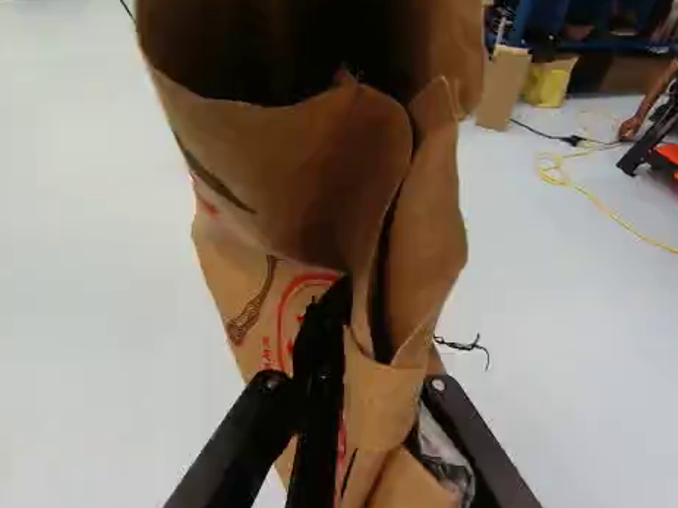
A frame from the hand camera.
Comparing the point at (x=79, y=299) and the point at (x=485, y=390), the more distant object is the point at (x=79, y=299).
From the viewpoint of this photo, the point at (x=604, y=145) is 1.910m away.
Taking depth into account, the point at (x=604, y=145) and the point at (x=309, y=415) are 2.470m apart.
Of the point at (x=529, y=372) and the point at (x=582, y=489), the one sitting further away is the point at (x=529, y=372).
